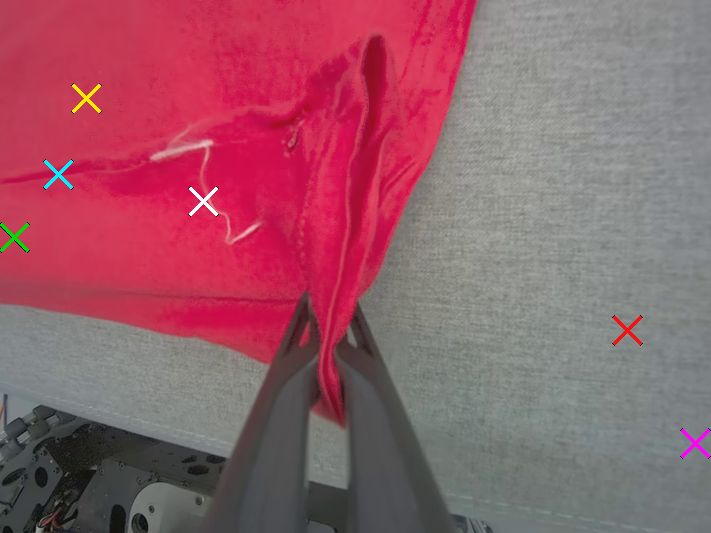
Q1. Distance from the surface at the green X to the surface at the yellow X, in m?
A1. 0.08 m

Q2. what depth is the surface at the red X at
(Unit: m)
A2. 0.11 m

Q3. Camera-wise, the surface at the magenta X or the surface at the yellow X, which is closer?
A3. the surface at the magenta X

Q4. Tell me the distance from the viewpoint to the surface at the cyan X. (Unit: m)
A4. 0.15 m

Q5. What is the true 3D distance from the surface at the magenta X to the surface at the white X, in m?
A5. 0.18 m

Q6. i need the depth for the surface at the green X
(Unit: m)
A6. 0.15 m

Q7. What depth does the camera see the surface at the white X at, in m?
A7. 0.14 m

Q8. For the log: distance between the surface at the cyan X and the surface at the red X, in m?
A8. 0.23 m

